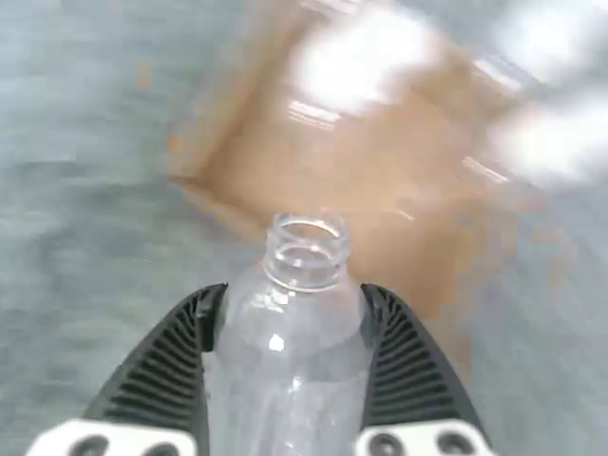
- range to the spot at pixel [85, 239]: 10 inches.
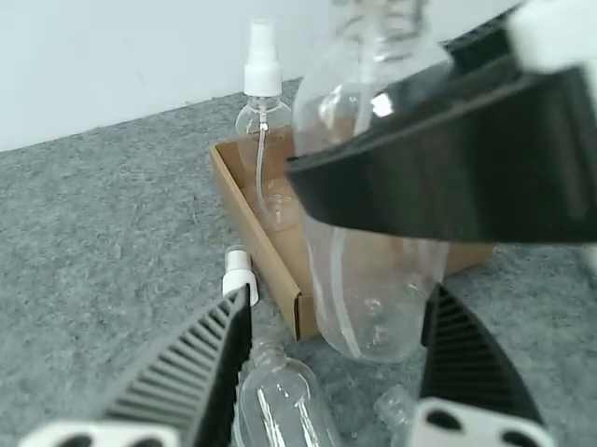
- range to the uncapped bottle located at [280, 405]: 9 inches.
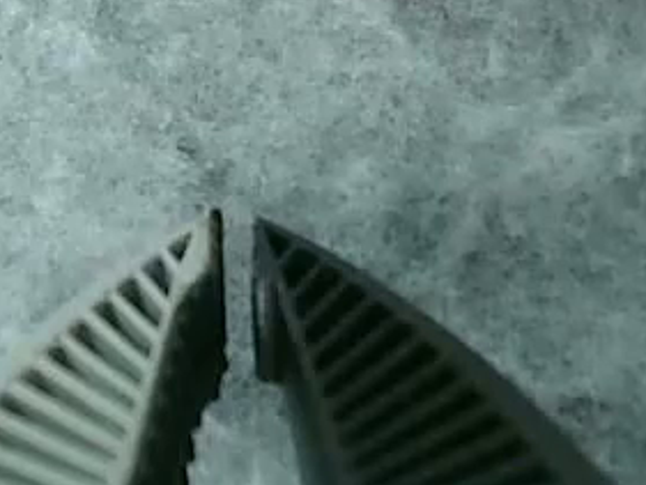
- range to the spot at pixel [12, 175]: 7 inches.
